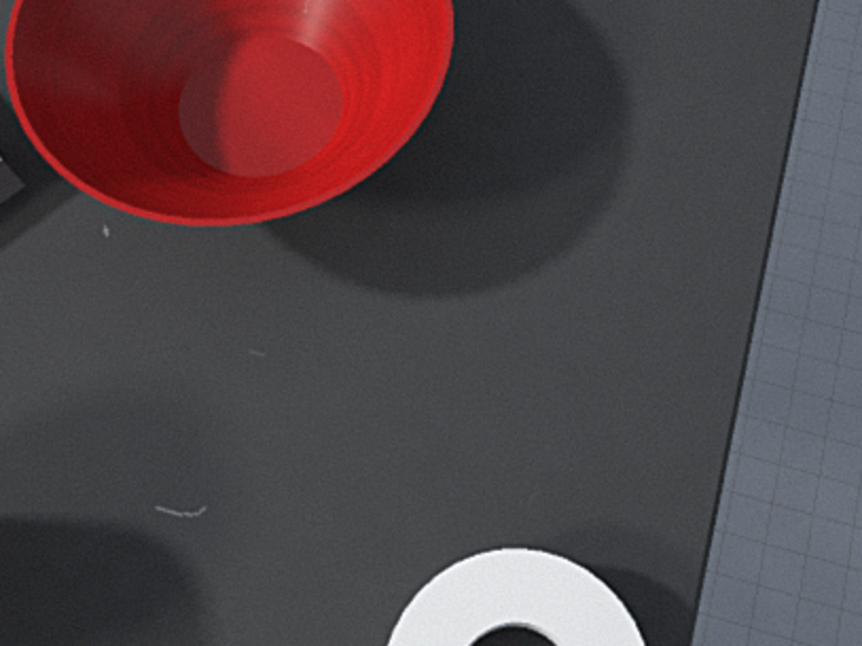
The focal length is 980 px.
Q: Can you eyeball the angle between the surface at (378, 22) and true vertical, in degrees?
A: 42°
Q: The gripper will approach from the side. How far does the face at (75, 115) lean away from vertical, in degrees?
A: 40°
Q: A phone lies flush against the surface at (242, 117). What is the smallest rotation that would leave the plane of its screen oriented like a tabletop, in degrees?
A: 0°
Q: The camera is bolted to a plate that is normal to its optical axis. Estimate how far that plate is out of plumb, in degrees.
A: 70°
